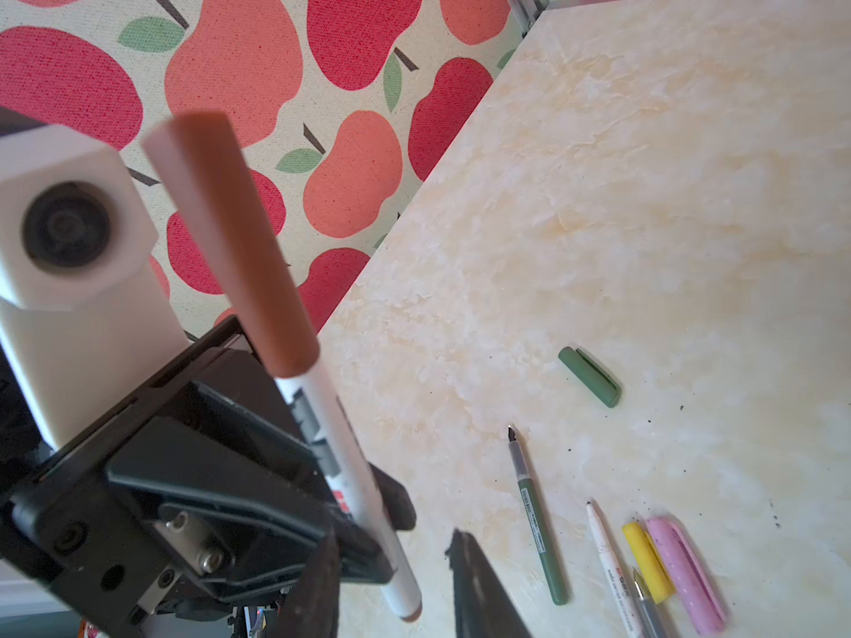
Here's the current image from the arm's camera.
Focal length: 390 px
Sliding the uncapped dark green pen at (538, 519) over to the loose dark green cap at (589, 375) would move it in the image in this vertical direction: up.
Increasing the gripper's distance from the uncapped dark green pen at (538, 519) requires a lateral move to the left.
The correct sideways move for the gripper to line up with the loose dark green cap at (589, 375) is to the right.
